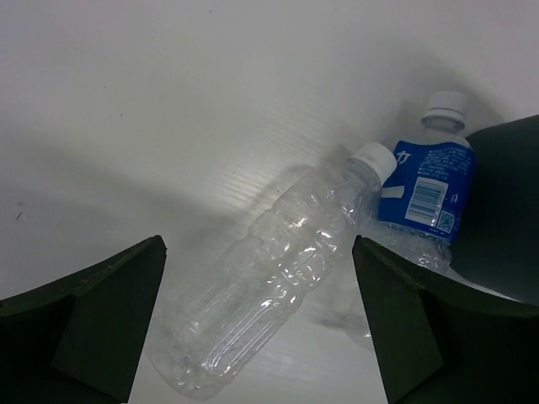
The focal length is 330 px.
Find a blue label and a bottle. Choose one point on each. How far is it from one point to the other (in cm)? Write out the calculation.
Blue label: at (425, 193), depth: about 23.6 cm
Bottle: at (210, 330), depth: about 25.1 cm
Difference across the image: about 18.9 cm
Depth difference = 25.1 - 23.6 = 1.5 cm
Distance = sqrt(difference across the image^2 + depth difference^2) = sqrt(18.9^2 + 1.5^2) = 19.0 cm
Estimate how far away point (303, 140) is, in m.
0.267
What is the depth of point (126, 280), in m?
0.111
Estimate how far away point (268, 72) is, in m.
0.256
